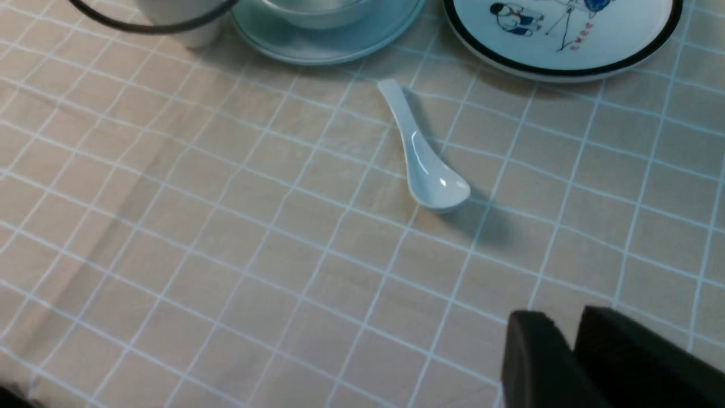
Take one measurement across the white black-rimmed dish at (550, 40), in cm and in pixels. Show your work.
Actual span ~ 15.7 cm
Edges: (461, 41), (666, 41)
Span in pixels = 666 - 461 = 205 px
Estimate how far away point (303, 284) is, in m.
0.369
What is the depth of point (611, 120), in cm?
40.1
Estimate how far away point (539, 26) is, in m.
0.444
